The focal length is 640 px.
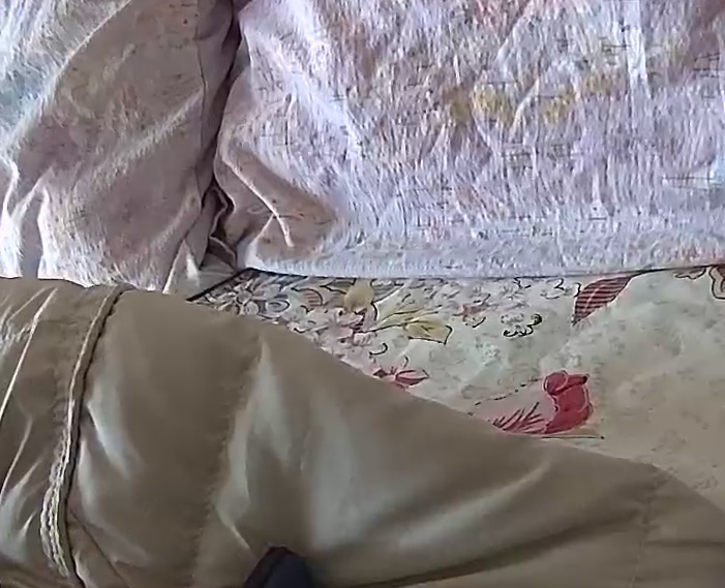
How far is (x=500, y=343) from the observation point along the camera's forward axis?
0.752ft

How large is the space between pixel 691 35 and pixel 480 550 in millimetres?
205

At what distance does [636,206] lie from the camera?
0.774ft

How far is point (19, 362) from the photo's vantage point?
131 mm

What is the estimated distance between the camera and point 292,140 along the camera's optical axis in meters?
0.308

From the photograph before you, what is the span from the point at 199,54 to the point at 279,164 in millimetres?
91

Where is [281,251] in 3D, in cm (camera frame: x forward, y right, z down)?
(32.0, -4.1, -2.2)

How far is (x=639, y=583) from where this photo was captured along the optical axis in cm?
9.3

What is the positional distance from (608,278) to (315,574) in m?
0.174

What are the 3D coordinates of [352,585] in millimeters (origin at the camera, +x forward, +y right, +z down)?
(111, -4, 54)

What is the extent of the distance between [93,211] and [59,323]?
0.221 m

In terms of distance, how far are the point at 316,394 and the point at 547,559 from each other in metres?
0.052

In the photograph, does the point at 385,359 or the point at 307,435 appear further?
the point at 385,359

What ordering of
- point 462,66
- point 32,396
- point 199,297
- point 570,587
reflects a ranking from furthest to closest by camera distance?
point 199,297
point 462,66
point 32,396
point 570,587

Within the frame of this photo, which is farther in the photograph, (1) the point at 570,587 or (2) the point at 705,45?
(2) the point at 705,45

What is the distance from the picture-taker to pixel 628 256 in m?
0.236

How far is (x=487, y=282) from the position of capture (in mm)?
264

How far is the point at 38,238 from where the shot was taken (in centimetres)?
36.3

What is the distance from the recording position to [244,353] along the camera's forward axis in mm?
129

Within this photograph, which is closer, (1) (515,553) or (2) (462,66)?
(1) (515,553)

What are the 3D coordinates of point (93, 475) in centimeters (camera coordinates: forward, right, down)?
(11.9, -5.7, 3.4)

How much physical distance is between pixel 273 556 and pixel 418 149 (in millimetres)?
203

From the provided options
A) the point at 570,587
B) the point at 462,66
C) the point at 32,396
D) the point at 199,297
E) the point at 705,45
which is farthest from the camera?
the point at 199,297
